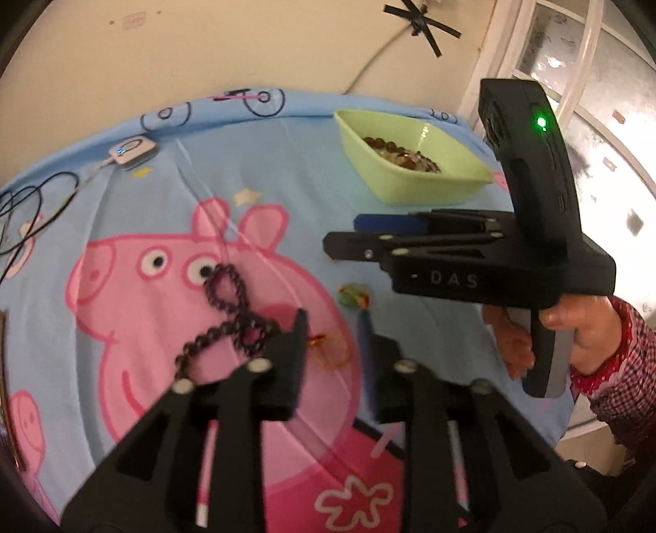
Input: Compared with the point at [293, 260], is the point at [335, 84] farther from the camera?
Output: yes
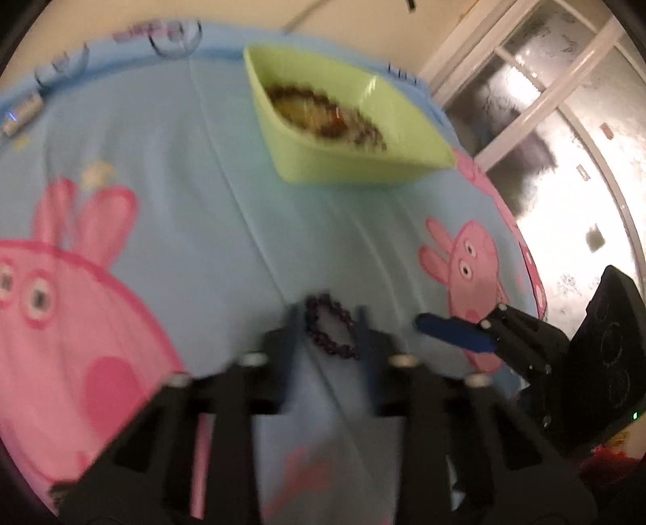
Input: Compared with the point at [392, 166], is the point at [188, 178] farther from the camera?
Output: no
